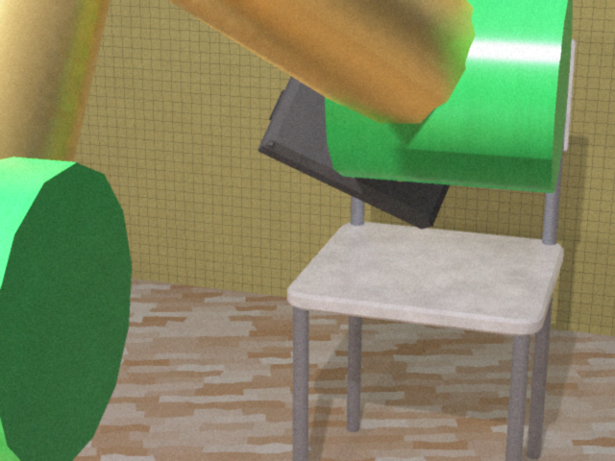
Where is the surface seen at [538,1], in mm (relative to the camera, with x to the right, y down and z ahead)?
(91, -90, 483)

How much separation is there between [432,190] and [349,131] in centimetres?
16.6

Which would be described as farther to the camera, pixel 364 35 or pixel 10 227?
pixel 364 35

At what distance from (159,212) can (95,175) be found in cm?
302.9

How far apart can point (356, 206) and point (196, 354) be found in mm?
728

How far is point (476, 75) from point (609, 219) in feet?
8.539

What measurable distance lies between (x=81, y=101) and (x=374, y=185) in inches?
12.05

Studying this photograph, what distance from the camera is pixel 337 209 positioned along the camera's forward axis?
3.189 m

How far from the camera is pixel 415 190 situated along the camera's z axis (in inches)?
25.57

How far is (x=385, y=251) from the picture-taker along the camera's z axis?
7.564ft

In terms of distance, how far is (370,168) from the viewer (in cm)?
50.9

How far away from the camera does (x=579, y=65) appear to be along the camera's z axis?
2895mm

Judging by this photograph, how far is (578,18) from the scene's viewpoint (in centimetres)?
286.2

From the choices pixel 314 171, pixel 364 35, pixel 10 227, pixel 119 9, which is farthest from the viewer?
pixel 119 9

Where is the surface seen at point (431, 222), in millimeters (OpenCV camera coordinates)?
(66, -4, 652)

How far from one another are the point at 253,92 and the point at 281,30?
8.997 feet

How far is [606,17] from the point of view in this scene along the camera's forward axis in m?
2.843

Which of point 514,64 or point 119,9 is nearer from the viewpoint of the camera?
point 514,64

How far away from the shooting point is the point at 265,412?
267.7cm

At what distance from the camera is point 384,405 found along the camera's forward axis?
8.892 ft

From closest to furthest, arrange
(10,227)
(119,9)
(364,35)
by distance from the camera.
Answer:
(10,227), (364,35), (119,9)

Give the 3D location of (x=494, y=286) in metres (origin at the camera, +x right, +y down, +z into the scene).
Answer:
(0.325, 0.098, 2.136)
